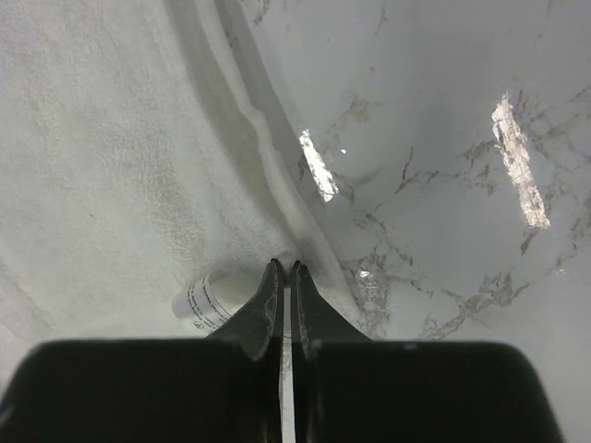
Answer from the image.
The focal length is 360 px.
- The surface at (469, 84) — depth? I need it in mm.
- about 110 mm
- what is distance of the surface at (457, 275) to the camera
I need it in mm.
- about 135 mm
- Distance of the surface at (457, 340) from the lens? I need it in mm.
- about 150 mm
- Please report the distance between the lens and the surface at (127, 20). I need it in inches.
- about 5.3 in
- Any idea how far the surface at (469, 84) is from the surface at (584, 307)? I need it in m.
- about 0.087 m
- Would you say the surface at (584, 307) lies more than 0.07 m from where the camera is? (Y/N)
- Y
